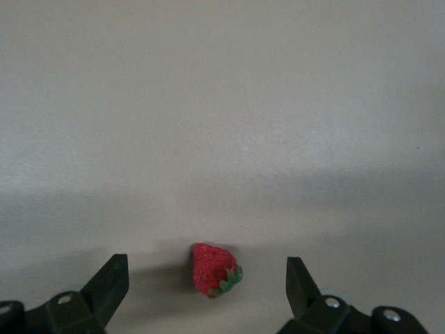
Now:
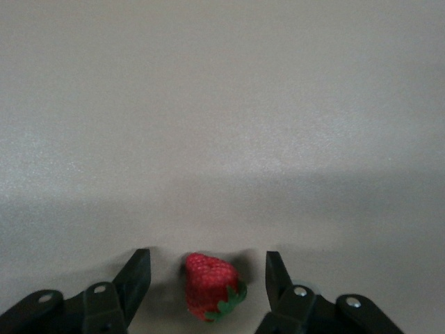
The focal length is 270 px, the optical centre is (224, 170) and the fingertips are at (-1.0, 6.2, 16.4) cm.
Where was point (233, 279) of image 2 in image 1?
[232, 264]
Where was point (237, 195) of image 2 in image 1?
[244, 191]
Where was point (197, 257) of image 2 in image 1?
[203, 246]
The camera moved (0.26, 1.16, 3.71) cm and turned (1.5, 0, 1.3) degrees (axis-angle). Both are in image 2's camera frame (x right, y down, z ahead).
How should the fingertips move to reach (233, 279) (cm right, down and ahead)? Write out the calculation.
Same point in image 1: (232, 264)
Lens distortion: small
With the camera's turn undone = (232, 264) rotated by (-1.5, 0, -1.3) degrees = (234, 272)
Disparity in y = 272 - 279 = -7 px, too small to triangulate
Depth by eye: about 13.5 cm
Right of the camera = (x - centre x) * depth / focal length = (233 - 224) * 13.5 / 270 = 0.5 cm
Down from the camera = (y - centre y) * depth / focal length = (279 - 170) * 13.5 / 270 = 5.5 cm
Offset = (right, down, depth) - fingertips = (0.5, 5.5, 13.5) - (-1.0, 6.2, 16.4) = (1.5, -0.7, -2.9) cm
Between the fingers? maybe
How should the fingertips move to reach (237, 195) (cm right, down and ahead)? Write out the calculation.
Same point in image 1: (244, 191)
Lens distortion: small
With the camera's turn undone = (244, 191) rotated by (-1.5, 0, -1.3) degrees = (245, 198)
Disparity in x = 245 - 237 = 8 px, too small to triangulate
Depth by eye: about 16.4 cm
Right of the camera = (x - centre x) * depth / focal length = (237 - 224) * 16.4 / 270 = 0.8 cm
Down from the camera = (y - centre y) * depth / focal length = (195 - 170) * 16.4 / 270 = 1.5 cm
Offset = (right, down, depth) - fingertips = (0.8, 1.5, 16.4) - (-1.0, 6.2, 16.4) = (1.8, -4.7, 0.0) cm
Between the fingers? no
